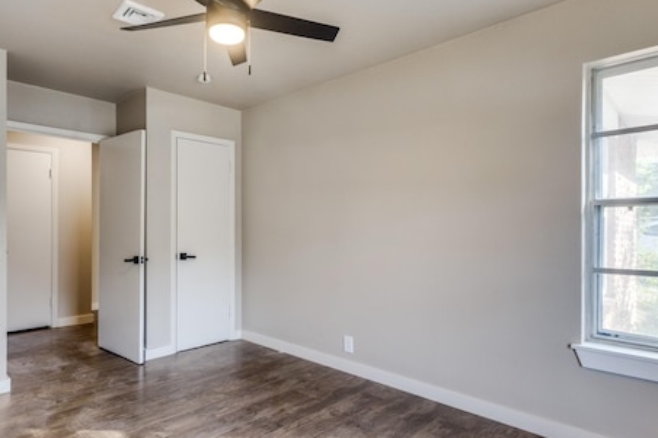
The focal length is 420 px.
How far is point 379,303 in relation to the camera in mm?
3439

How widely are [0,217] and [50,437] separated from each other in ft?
5.40

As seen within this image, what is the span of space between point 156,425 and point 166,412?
7.6 inches

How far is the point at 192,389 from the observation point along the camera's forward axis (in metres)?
3.15

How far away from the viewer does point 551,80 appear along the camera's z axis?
268cm

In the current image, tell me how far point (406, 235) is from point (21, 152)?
15.1ft

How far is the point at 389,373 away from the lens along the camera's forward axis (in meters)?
3.36

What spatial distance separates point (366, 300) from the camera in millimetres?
3525

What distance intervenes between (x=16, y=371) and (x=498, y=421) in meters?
3.80

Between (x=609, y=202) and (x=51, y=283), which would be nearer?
(x=609, y=202)

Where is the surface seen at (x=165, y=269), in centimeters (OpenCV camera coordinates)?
(-158, 49, 394)

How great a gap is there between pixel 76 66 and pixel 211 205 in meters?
1.73

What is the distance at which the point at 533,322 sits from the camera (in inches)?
106

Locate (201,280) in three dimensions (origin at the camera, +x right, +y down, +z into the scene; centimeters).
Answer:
(-132, 63, 425)

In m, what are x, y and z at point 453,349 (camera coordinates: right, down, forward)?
(0.86, 0.92, 3.03)

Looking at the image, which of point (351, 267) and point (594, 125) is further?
point (351, 267)

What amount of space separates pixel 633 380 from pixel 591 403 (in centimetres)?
26

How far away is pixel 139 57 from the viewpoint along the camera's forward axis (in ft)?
10.4

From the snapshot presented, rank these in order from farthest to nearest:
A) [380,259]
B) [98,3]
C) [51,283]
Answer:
1. [51,283]
2. [380,259]
3. [98,3]

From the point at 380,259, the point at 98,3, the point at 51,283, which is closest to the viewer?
the point at 98,3

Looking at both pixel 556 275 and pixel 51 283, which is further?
pixel 51 283

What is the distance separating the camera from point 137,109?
3.97 meters

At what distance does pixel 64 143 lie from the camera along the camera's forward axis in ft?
16.8
